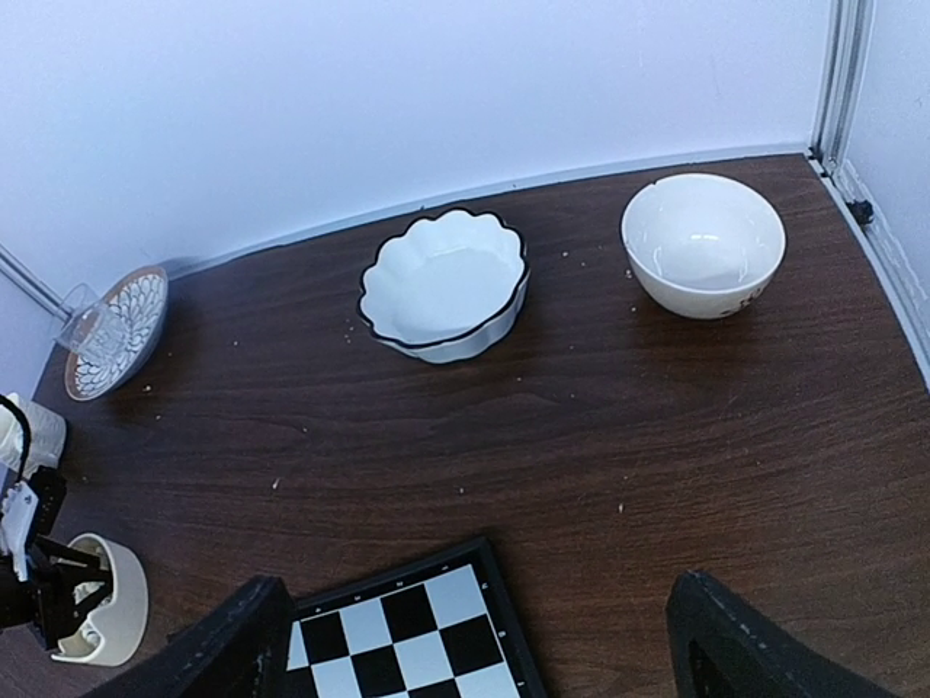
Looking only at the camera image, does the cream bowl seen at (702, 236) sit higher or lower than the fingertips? The cream bowl seen at (702, 236) is higher in the camera image.
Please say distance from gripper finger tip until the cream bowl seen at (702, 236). The distance from the fingertips to the cream bowl seen at (702, 236) is 34.8 centimetres.
